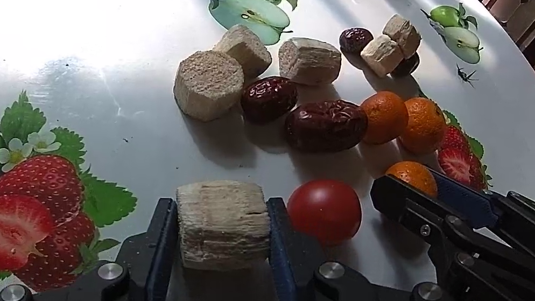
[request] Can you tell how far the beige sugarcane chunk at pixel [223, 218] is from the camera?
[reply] I'd estimate 10.2 cm.
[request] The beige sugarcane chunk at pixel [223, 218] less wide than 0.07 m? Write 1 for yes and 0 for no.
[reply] 1
